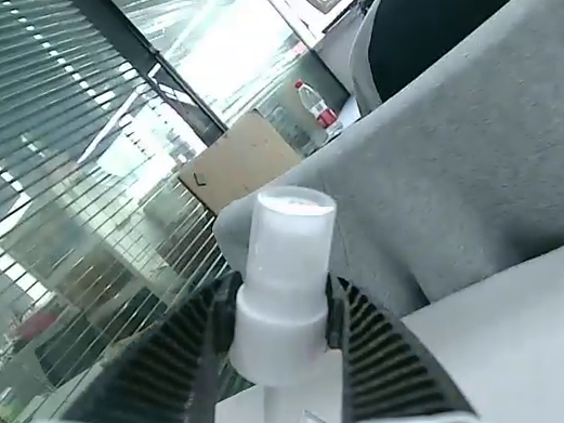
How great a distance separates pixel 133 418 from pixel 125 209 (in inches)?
35.62

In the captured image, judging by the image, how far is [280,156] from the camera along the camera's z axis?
4.085ft

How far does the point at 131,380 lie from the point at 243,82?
52.98 inches

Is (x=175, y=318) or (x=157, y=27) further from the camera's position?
(x=157, y=27)

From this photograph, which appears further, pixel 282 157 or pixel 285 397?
pixel 282 157

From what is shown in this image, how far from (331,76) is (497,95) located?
1467 mm

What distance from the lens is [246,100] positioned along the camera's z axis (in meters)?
1.348

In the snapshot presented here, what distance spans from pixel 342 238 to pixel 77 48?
0.867 meters

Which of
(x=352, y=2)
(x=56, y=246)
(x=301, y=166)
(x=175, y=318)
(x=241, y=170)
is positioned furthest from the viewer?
(x=352, y=2)

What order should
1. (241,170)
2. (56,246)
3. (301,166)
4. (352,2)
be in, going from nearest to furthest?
(301,166) → (56,246) → (241,170) → (352,2)

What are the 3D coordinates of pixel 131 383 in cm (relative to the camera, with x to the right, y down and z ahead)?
(-2.7, 3.1, 8.8)

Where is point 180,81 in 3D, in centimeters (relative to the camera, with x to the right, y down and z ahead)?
(-24.5, -31.3, 119.0)

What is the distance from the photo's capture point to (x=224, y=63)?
135.8cm

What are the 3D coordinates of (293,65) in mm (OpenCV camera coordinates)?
(39, -473, 1587)

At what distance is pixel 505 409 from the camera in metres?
0.311

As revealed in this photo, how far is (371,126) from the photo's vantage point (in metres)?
0.368

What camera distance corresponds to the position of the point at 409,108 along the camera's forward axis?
349 mm

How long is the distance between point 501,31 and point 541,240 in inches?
6.75

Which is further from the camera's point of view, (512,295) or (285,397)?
(285,397)

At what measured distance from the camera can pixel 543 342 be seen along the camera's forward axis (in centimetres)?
32.8

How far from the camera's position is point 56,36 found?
1030 millimetres

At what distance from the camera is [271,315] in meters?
0.119

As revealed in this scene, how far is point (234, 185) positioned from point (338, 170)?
0.716 m
